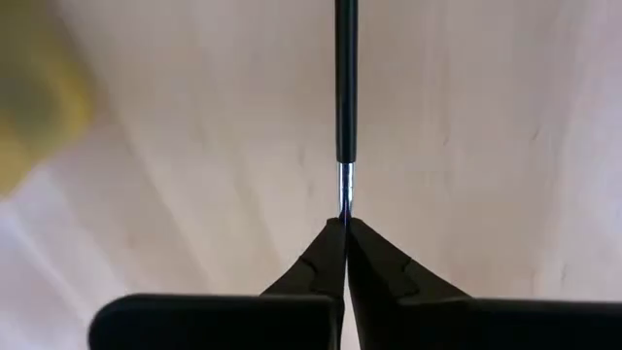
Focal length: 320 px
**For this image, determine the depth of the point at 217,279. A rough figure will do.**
About 18 cm.

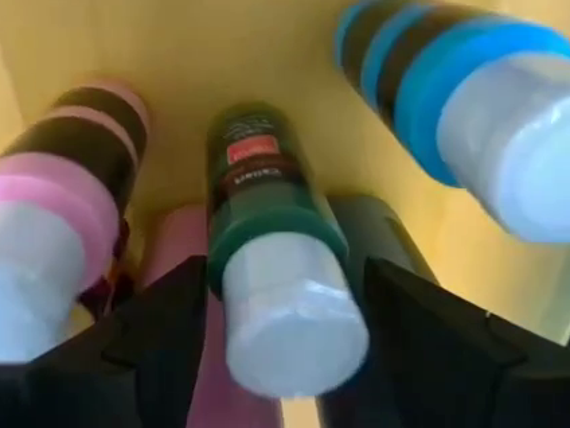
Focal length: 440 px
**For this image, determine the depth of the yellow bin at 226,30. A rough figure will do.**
About 14 cm.

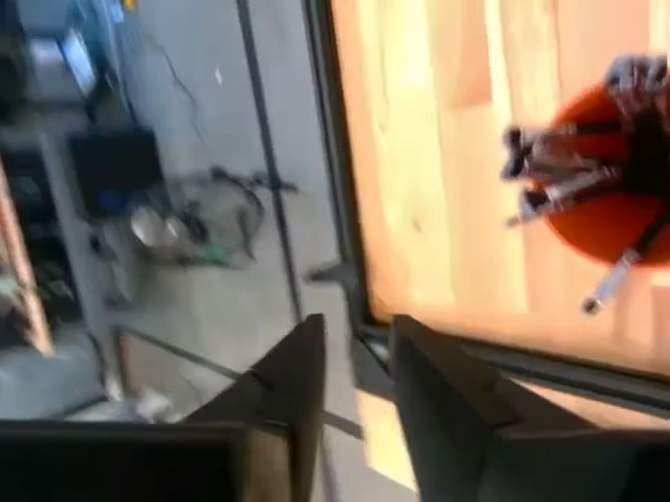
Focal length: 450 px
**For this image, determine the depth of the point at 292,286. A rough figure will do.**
About 200 cm.

